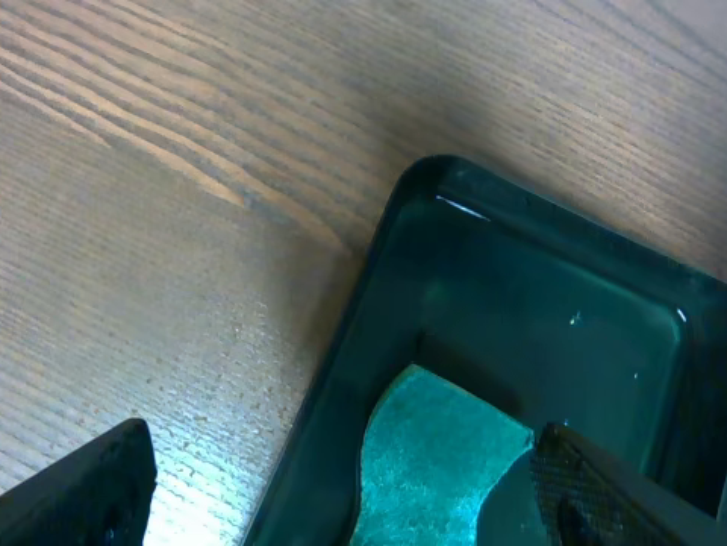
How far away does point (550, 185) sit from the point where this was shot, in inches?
11.1 inches
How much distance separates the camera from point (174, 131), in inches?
10.0 inches
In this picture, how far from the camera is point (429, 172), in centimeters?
23.6 centimeters
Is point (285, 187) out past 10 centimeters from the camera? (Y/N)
Y
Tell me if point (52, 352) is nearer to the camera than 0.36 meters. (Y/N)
Y
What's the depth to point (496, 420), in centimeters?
21.9 centimeters
